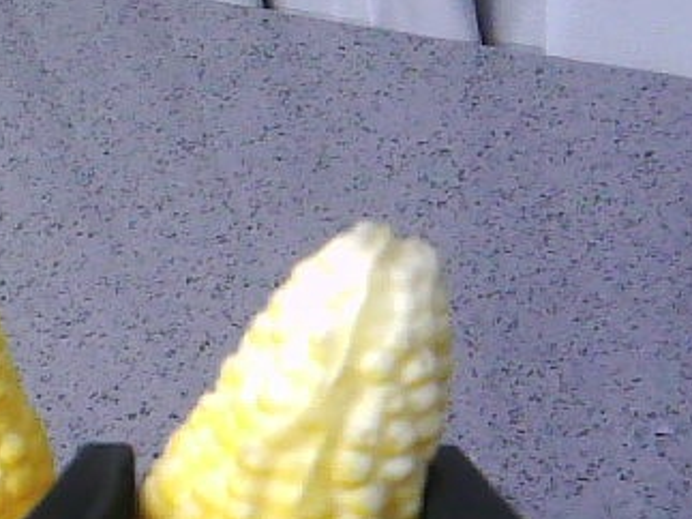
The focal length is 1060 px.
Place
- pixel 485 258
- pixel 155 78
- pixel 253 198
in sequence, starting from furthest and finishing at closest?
pixel 155 78
pixel 253 198
pixel 485 258

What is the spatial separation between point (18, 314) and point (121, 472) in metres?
0.347

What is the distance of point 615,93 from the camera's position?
0.450 m

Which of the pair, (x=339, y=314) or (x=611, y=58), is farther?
(x=611, y=58)

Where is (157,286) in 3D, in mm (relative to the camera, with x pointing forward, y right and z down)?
(431, -77, 11)

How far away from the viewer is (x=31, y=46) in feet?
1.835

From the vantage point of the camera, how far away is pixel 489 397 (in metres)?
0.369

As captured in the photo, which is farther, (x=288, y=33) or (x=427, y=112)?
(x=288, y=33)

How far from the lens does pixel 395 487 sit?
101 mm

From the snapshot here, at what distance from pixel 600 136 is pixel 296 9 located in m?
0.180

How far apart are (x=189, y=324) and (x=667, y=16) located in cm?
22.3

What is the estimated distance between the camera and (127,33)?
1.801ft

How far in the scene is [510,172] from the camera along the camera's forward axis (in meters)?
0.434

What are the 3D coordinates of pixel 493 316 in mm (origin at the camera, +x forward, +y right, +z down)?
(391, 53, 21)

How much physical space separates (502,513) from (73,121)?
44.5cm

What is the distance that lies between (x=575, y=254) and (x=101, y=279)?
190mm

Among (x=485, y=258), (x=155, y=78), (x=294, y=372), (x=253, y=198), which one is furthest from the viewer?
(x=155, y=78)

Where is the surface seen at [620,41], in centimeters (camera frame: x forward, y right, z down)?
(45.2, 11.3, -9.0)

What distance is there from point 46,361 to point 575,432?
7.98 inches

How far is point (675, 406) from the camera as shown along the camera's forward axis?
13.94 inches

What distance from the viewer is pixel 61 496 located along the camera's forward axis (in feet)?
0.329

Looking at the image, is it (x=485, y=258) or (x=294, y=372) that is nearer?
(x=294, y=372)

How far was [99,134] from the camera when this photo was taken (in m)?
0.501
